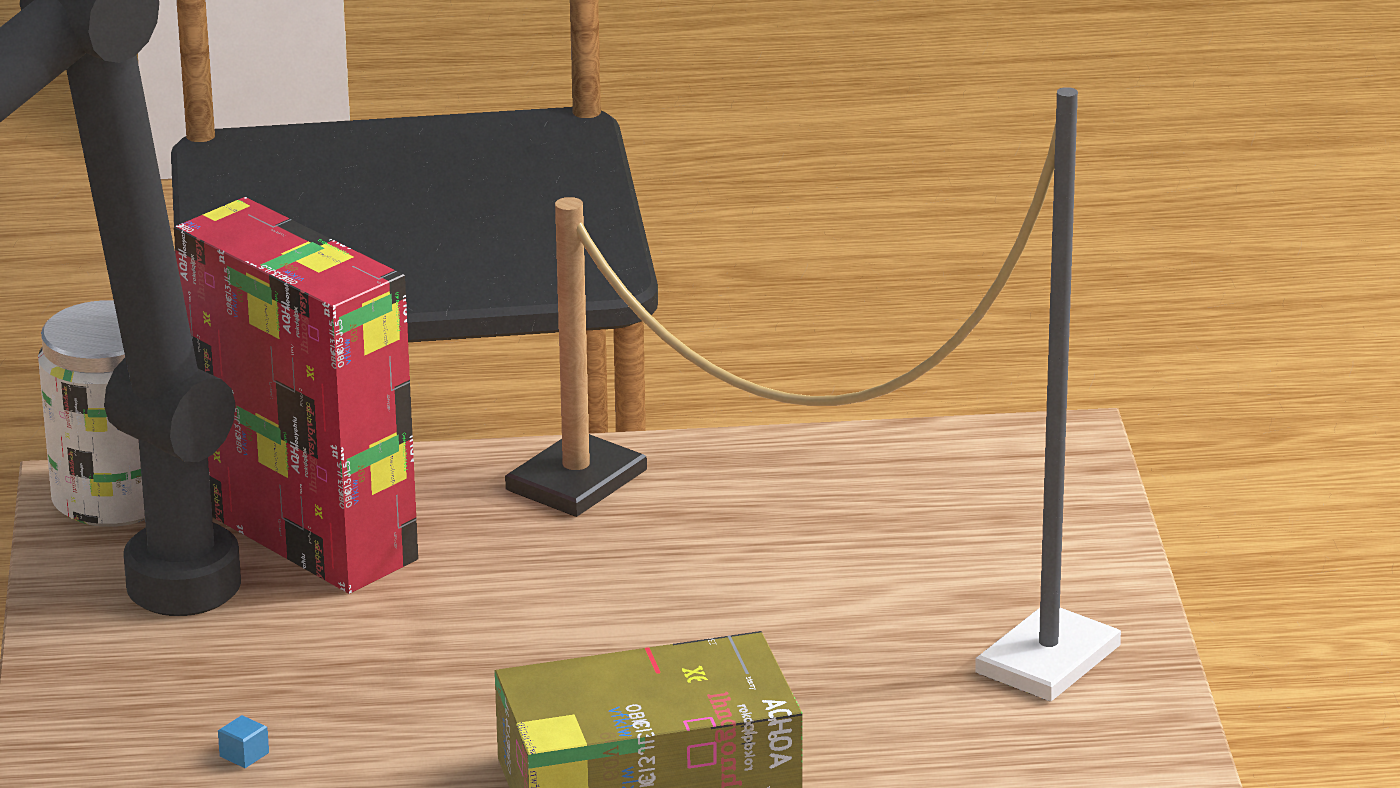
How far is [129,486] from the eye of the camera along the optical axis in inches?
121.40

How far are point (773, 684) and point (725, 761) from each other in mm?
60

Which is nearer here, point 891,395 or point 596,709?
point 596,709

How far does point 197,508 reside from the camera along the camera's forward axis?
298.1cm

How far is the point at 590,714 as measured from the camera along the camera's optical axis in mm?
2770

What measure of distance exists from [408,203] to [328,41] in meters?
1.035

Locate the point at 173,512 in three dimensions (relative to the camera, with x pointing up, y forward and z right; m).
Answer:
(-0.079, 2.976, -0.349)

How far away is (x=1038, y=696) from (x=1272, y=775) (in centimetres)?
137.7

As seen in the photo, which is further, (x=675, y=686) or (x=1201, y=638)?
(x=1201, y=638)

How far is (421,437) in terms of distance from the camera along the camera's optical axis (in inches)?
189.04

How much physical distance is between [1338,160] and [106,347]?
2.601 m

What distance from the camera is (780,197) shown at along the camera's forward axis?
17.342ft

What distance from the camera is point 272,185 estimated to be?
430.4cm

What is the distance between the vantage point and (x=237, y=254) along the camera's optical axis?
2979mm

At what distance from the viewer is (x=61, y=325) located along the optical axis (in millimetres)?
3071

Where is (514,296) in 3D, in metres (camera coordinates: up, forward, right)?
(0.089, 4.104, -0.169)

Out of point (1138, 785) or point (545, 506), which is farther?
point (545, 506)
